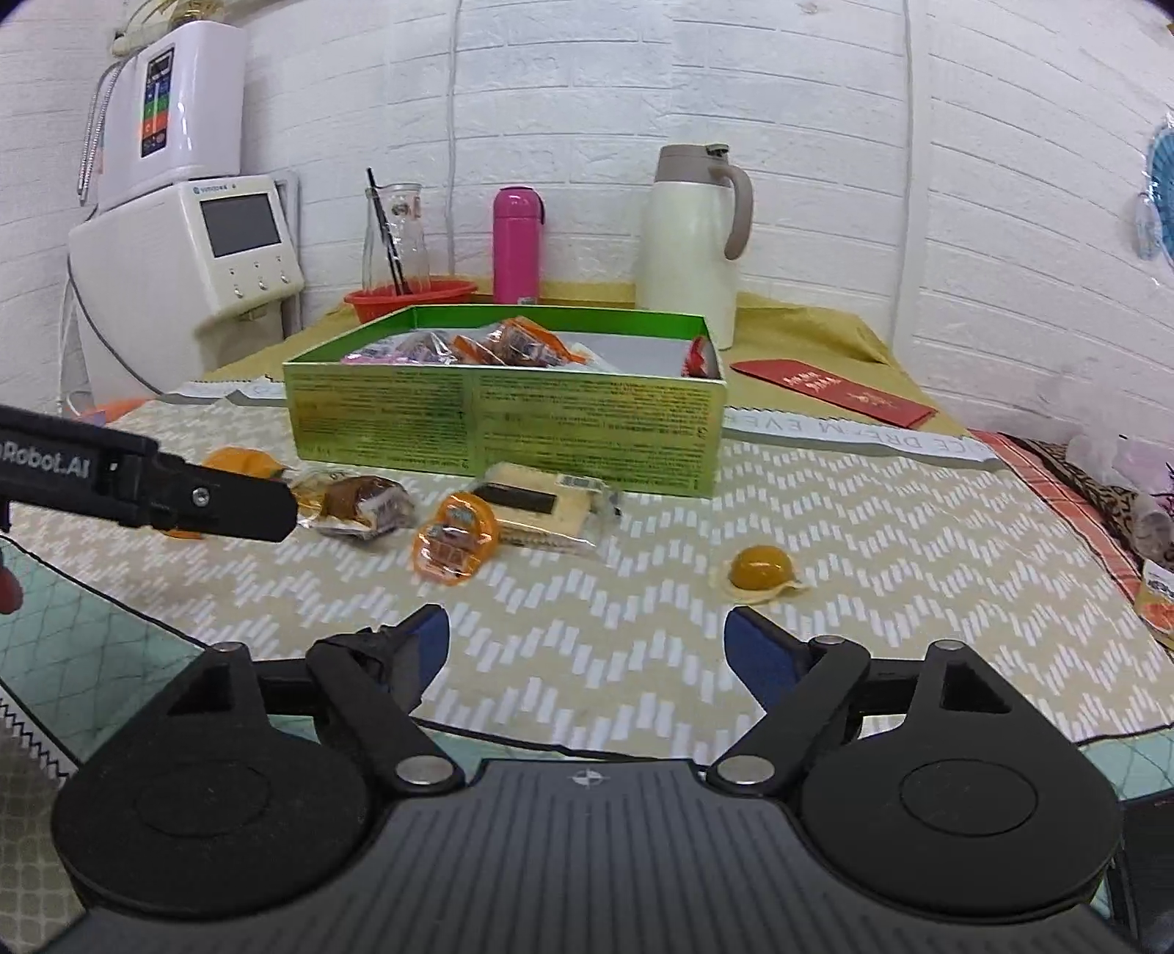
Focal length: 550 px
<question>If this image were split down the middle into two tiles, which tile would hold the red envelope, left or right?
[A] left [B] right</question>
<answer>B</answer>
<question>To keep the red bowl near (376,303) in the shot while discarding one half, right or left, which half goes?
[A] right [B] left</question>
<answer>A</answer>
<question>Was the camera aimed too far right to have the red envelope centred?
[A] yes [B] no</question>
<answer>B</answer>
